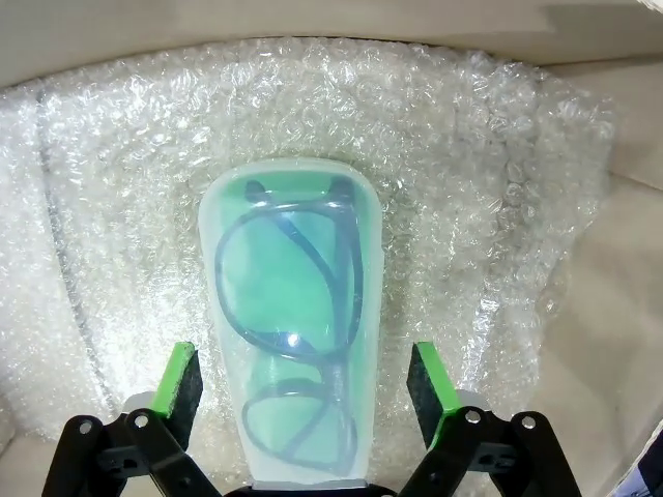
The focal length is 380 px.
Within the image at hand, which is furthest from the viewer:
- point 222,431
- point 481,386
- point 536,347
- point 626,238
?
point 222,431

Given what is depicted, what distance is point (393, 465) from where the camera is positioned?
0.620 feet

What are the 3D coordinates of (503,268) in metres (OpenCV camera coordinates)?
(0.065, 0.005, 0.132)

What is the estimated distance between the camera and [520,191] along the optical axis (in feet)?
0.39

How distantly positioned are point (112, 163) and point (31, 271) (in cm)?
8.3

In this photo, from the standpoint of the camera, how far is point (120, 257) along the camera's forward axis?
0.477 feet

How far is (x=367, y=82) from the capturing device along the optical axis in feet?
0.37

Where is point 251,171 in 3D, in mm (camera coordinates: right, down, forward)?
(-26, -27, 117)

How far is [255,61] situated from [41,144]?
10.4cm

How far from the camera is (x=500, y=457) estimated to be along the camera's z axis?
8.4cm

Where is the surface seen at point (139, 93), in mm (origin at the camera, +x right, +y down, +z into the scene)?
(-71, -60, 116)

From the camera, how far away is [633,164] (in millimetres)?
79

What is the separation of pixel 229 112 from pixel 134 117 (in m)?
0.04

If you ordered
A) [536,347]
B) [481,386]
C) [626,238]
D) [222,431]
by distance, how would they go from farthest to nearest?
[222,431] > [481,386] > [536,347] > [626,238]

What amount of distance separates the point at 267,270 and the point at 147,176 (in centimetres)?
6.2

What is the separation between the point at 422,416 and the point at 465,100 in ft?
0.36

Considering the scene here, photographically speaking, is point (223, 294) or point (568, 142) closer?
point (568, 142)

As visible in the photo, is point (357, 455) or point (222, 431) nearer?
point (357, 455)

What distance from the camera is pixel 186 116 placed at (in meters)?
0.12

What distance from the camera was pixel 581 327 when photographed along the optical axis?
4.11 inches

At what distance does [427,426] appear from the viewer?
0.11 meters

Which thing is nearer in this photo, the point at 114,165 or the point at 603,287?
the point at 603,287

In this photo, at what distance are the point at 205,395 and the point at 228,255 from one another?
9.3 cm
